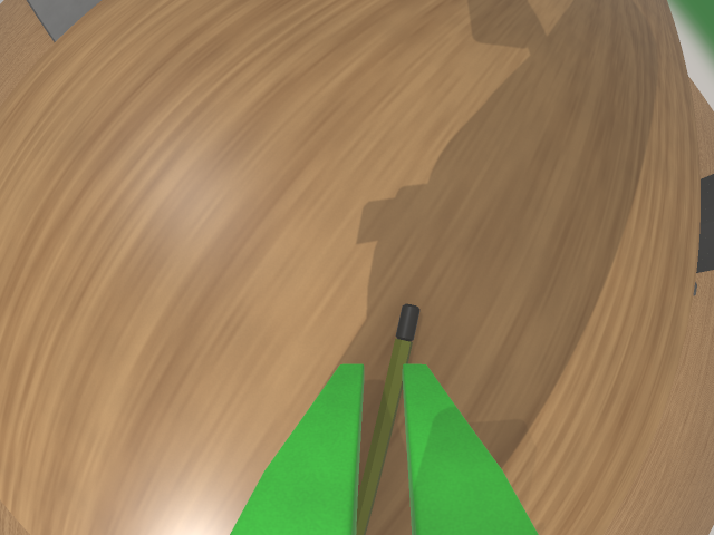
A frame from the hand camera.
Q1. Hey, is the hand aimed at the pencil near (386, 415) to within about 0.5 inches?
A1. nope

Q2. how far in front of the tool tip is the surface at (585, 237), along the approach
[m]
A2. That'd be 0.072 meters.

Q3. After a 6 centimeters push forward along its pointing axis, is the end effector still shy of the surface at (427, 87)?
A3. yep

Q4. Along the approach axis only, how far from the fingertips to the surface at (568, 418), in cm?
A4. 1.4 centimeters forward.

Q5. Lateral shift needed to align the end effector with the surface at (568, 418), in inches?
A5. That's 3.8 inches right.

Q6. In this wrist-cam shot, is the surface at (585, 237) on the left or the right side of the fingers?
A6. My answer: right.

